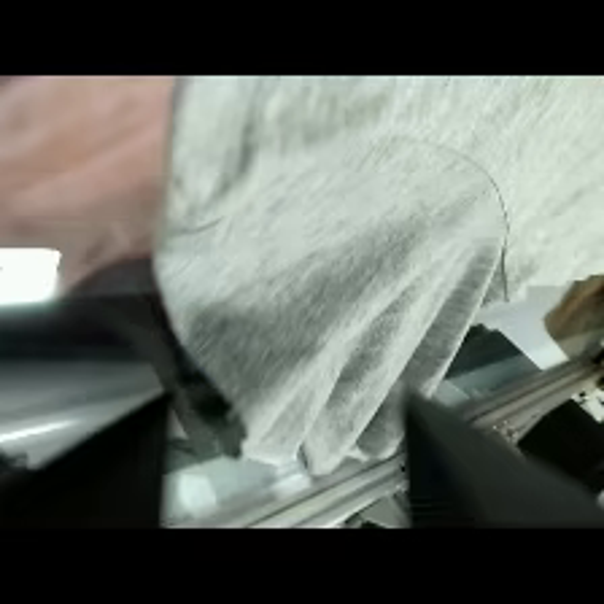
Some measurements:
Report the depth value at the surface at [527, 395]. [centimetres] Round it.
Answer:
Around 65 centimetres.
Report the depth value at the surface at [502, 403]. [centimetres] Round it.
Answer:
Around 61 centimetres.
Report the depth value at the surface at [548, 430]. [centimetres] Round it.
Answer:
Around 69 centimetres.
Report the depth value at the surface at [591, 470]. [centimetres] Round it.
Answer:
Around 66 centimetres.
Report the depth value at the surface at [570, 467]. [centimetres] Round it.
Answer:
Around 67 centimetres.
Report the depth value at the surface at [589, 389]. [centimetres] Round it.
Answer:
Around 83 centimetres.
